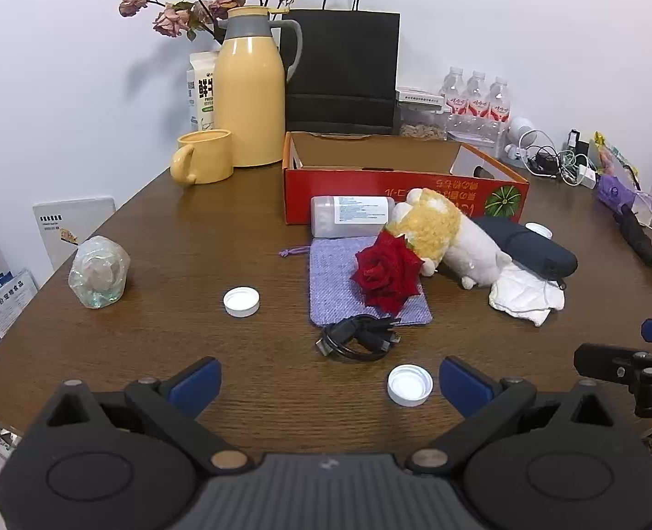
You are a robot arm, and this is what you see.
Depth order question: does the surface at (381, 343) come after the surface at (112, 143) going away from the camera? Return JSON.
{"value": false}
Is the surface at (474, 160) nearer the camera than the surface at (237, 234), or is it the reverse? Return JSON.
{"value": "surface at (237, 234)"}
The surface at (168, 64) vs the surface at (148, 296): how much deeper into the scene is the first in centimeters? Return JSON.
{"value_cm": 42.6}
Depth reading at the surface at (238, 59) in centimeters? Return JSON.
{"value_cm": 50.6}
